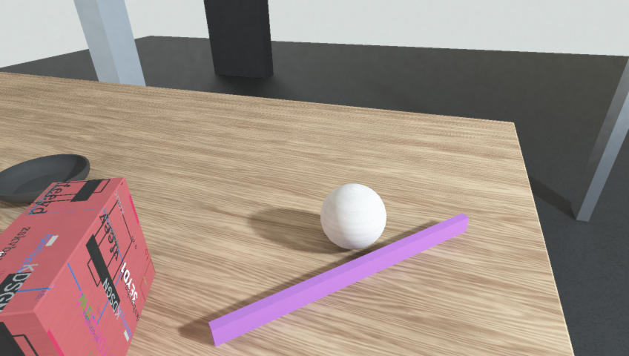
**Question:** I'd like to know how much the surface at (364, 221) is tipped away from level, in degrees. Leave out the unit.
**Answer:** 64

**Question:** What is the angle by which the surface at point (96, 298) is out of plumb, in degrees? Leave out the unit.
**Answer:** 0

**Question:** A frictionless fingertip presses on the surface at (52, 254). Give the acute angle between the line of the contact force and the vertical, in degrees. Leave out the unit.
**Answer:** 0

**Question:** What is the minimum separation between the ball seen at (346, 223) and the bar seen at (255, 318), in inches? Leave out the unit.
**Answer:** 0.3

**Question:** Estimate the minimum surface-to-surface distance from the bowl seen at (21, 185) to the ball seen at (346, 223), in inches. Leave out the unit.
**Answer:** 11.4

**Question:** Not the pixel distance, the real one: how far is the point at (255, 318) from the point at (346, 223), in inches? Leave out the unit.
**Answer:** 4.0

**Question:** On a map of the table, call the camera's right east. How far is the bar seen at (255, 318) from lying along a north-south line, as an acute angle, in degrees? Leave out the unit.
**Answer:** 61

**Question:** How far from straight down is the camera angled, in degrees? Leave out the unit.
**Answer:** 60

